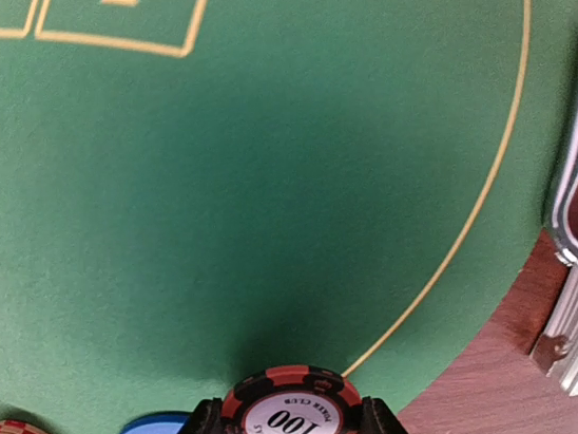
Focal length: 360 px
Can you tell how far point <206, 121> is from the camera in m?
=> 0.084
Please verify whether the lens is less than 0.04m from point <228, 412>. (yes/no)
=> no
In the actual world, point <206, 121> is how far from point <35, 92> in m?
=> 0.047
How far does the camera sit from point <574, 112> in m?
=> 0.100
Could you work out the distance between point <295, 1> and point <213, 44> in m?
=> 0.024
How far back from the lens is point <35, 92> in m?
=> 0.072
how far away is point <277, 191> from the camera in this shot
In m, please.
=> 0.091
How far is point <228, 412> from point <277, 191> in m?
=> 0.059
